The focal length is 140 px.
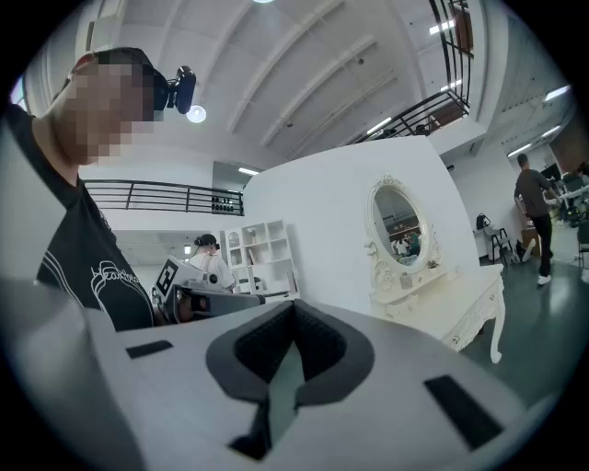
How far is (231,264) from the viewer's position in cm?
202.3

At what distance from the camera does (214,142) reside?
387.1cm

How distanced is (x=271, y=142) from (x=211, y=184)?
2969 millimetres

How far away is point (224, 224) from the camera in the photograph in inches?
134.67

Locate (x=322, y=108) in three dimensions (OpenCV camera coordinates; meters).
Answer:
(1.017, -4.402, 3.827)

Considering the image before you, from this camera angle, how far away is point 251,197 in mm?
3492

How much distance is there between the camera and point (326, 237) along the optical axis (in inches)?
74.08

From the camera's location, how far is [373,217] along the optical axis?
794 mm

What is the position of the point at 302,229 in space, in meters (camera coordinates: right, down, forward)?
(0.140, -0.063, 2.199)

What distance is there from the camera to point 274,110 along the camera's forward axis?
12.349ft

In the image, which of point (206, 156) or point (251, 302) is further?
point (206, 156)

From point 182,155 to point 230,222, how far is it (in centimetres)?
269.6

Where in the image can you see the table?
(459, 304)

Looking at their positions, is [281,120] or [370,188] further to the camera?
[281,120]

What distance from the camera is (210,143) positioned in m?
3.77

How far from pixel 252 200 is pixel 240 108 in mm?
3197

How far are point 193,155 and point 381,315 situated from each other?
5.41 metres

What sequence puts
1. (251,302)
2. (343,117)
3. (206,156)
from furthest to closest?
(343,117) → (206,156) → (251,302)
